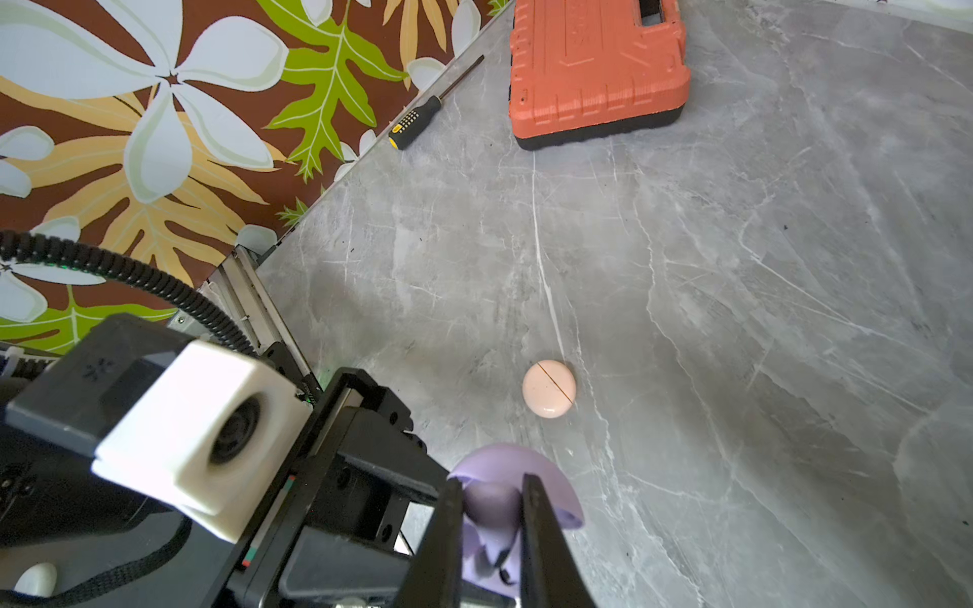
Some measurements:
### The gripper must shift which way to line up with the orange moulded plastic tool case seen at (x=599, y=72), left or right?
Right.

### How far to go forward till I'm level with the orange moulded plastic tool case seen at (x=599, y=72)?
38 cm.

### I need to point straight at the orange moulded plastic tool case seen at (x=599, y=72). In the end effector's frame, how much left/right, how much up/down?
Right 12 cm, then up 13 cm.

